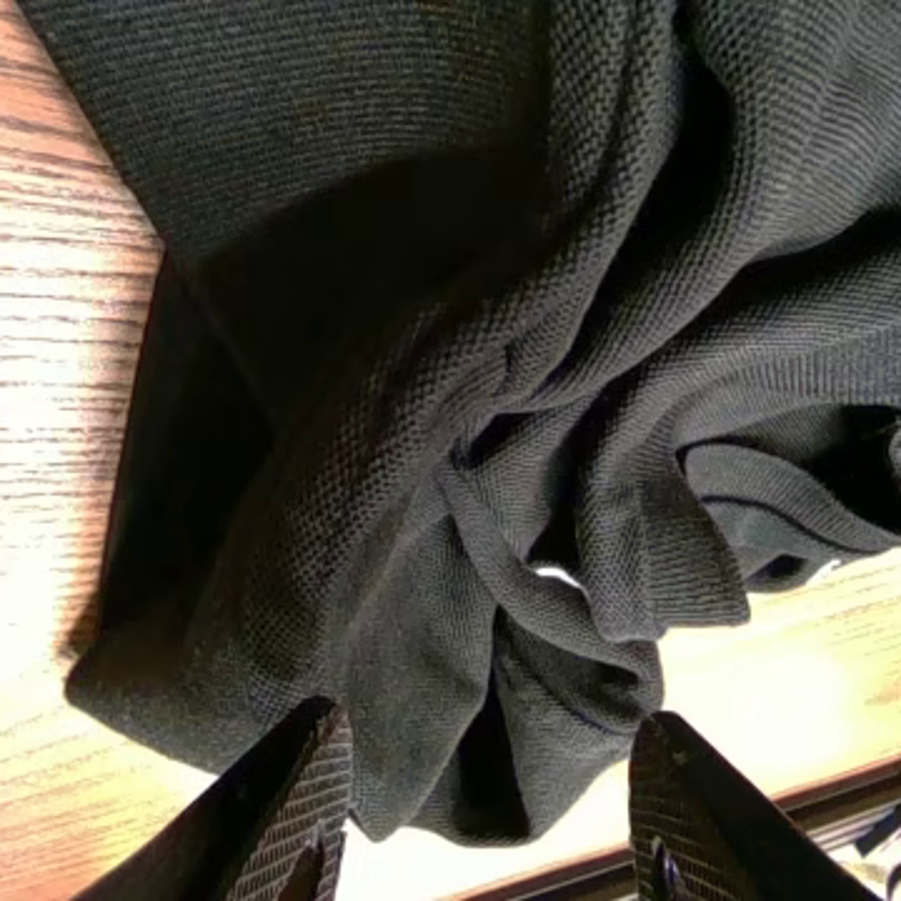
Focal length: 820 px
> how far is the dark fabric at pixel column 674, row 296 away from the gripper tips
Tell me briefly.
The dark fabric at pixel column 674, row 296 lies roughly 6.3 cm from the fingertips.
